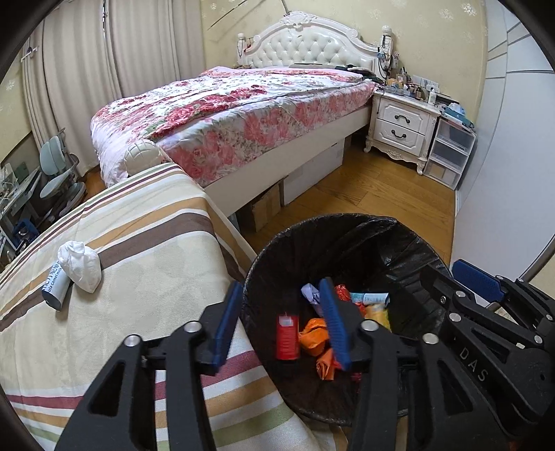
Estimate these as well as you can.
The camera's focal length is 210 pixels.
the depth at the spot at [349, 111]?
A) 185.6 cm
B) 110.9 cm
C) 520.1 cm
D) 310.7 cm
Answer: B
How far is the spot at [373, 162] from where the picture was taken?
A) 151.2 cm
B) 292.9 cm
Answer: A
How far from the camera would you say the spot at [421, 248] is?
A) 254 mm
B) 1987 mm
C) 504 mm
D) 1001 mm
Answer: A
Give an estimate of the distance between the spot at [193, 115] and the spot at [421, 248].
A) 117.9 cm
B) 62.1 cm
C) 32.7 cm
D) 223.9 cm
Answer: B
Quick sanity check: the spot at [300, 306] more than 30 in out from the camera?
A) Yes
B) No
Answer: B
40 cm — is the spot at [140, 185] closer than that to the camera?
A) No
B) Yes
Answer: B
